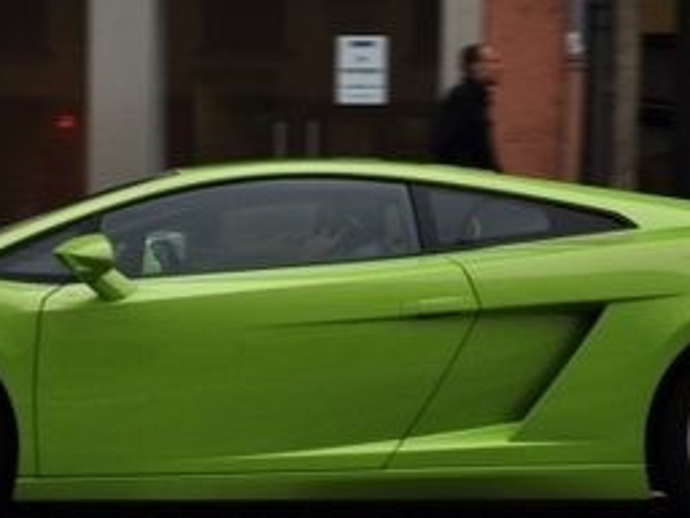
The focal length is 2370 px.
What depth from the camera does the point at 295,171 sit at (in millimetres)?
7620

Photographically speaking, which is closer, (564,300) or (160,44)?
(564,300)

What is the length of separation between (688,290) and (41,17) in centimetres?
984

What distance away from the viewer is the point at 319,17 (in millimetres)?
16169

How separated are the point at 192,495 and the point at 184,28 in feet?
30.7

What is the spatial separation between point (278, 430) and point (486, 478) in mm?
644

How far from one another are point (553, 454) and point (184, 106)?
9462mm

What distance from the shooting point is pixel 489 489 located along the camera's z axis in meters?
7.17

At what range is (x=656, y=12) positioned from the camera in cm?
1707

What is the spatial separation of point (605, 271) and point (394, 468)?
87 cm

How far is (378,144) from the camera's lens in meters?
16.1

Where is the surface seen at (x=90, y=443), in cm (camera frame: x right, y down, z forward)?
(-77, 56, 718)

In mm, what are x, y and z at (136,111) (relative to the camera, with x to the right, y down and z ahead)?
(-1410, -990, 16106)

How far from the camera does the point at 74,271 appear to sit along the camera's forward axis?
284 inches

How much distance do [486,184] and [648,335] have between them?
0.78 m

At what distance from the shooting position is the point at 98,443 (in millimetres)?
7182

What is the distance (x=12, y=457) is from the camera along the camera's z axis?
7214 mm

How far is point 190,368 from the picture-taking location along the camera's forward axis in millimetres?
7166

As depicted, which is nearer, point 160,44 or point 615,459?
point 615,459

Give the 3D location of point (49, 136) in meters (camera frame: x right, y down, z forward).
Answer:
(-2.02, -0.84, 16.29)
